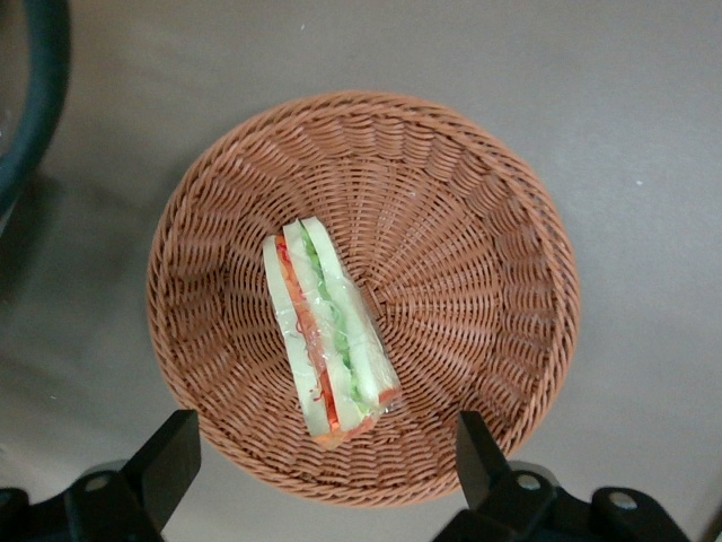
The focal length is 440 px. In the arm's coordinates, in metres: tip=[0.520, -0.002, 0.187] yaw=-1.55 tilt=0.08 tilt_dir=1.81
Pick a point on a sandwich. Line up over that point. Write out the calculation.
Sandwich: at (344, 375)
Going straight down, the gripper lands at: (354, 338)
Error right in the picture ≈ -0.005 m
Error up in the picture ≈ -0.016 m
Picture right, in the arm's axes = (cos(yaw), sin(yaw)) = (cos(-1.55), sin(-1.55)) = (0.021, -1.000)
Picture up, in the arm's axes = (-sin(yaw), cos(yaw)) = (1.000, 0.021)
Move = error right * picture right + error up * picture up = -0.005 * (0.021, -1.000) + (-0.016) * (1.000, 0.021) = (-0.016, 0.005) m
Goal = tip + move = (0.520, -0.002) + (-0.016, 0.005) = (0.504, 0.003) m
Distance to move = sqrt((-0.016)^2 + 0.005^2) = 0.017 m
Lined up to begin with (within 0.02 m)? 0.017 < 0.02, so yes
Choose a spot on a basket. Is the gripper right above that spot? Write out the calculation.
Basket: at (445, 226)
Going straight down, the gripper lands at: (354, 338)
Error right in the picture ≈ 0.058 m
Error up in the picture ≈ 0.059 m
Picture right, in the arm's axes = (cos(yaw), sin(yaw)) = (cos(-1.55), sin(-1.55)) = (0.021, -1.000)
Picture up, in the arm's axes = (-sin(yaw), cos(yaw)) = (1.000, 0.021)
Move = error right * picture right + error up * picture up = 0.058 * (0.021, -1.000) + 0.059 * (1.000, 0.021) = (0.060, -0.057) m
Goal = tip + move = (0.520, -0.002) + (0.060, -0.057) = (0.580, -0.059) m
Distance to move = sqrt(0.060^2 + (-0.057)^2) = 0.083 m
Lined up (within 0.02 m)? 0.083 >= 0.02, so no
